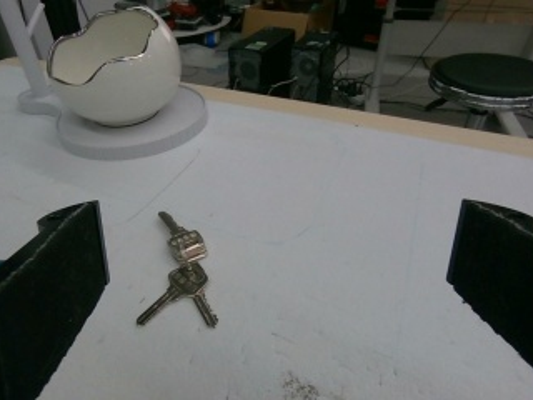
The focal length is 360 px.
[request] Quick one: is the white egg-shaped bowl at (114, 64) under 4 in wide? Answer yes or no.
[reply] no
